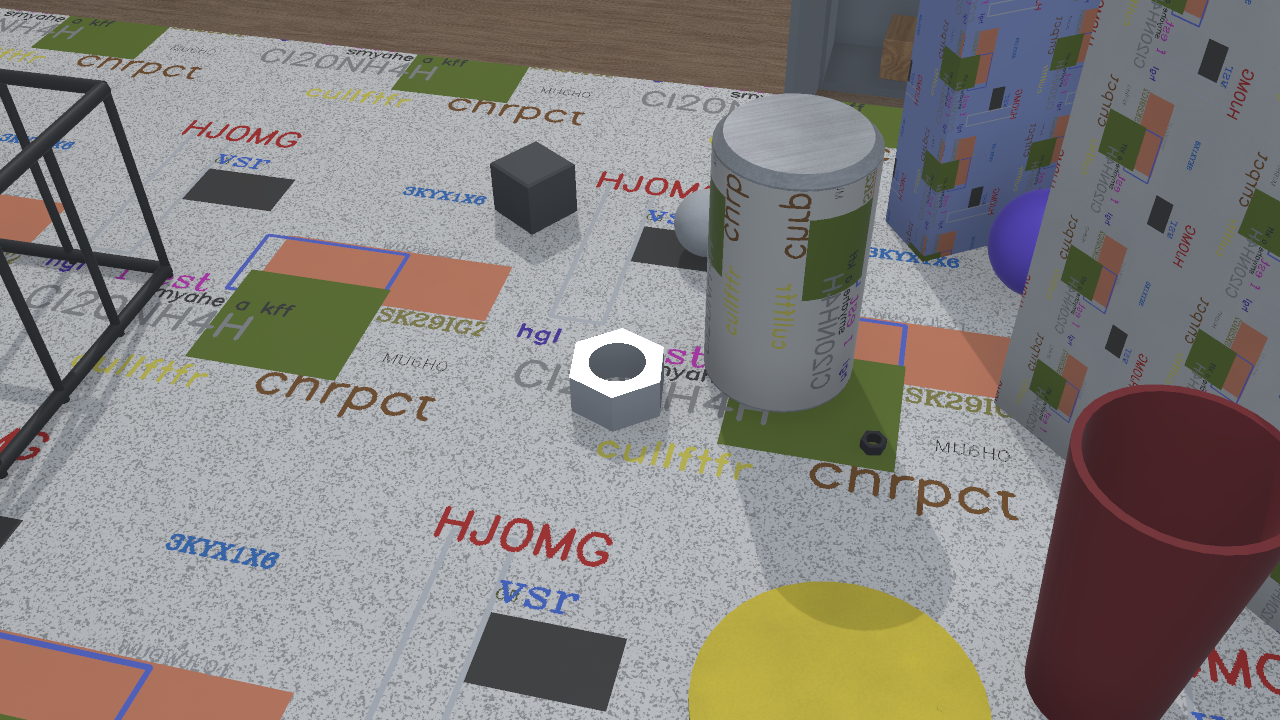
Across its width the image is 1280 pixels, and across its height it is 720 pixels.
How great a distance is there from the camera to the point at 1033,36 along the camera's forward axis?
1.726 feet

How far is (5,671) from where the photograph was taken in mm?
425

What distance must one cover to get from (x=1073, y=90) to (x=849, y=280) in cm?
17.2

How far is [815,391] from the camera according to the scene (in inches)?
19.97

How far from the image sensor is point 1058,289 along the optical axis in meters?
0.461

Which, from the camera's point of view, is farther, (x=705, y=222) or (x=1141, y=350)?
(x=705, y=222)

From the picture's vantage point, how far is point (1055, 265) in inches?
18.02

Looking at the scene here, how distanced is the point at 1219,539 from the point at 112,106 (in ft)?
1.548

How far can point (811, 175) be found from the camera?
1.429ft

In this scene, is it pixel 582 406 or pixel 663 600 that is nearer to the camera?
pixel 663 600

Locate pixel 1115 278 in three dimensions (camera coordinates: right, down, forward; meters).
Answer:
(0.173, -0.030, 0.434)

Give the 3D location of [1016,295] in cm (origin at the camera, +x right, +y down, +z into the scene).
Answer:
(18.1, -3.1, 57.5)

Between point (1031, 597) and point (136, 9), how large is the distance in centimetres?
255.9

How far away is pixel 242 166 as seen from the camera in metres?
0.664

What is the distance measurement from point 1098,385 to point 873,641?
13.5 centimetres

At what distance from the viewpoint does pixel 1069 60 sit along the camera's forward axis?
54.3 cm

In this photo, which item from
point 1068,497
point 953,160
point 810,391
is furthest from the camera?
point 953,160
